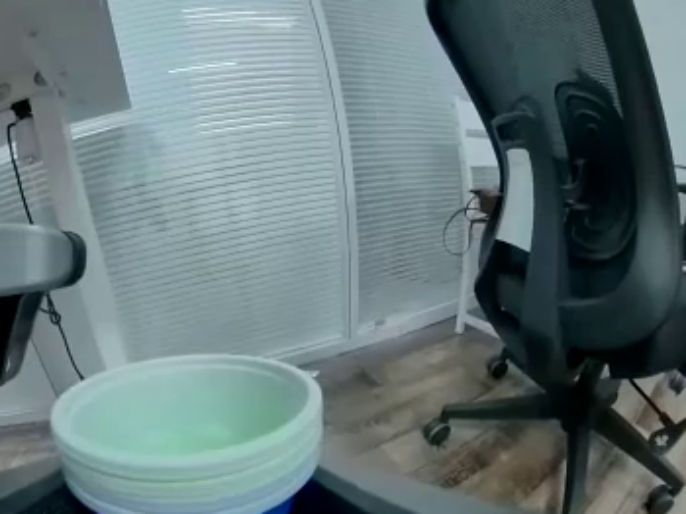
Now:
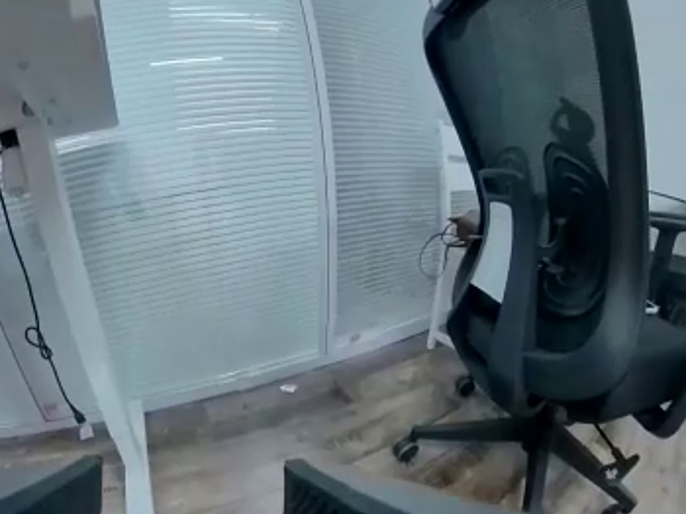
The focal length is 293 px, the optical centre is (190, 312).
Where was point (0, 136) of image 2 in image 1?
[15, 107]
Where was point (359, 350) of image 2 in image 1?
[385, 335]
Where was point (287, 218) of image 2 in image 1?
[303, 196]
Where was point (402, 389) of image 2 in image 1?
[431, 372]
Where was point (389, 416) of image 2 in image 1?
[417, 400]
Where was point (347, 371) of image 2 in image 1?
[373, 356]
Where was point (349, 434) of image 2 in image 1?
[376, 418]
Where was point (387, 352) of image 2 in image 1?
[414, 337]
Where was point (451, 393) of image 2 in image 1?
[483, 376]
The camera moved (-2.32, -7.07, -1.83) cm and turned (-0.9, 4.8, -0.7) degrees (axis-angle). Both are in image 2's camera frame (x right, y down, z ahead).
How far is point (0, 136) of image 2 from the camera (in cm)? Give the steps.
In image 1: (15, 107)
Lens distortion: too large to triangulate
Estimated depth ≈ 37.1 cm
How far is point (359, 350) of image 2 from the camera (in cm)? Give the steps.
In image 1: (385, 335)
Lens distortion: too large to triangulate
Estimated depth ≈ 107.5 cm
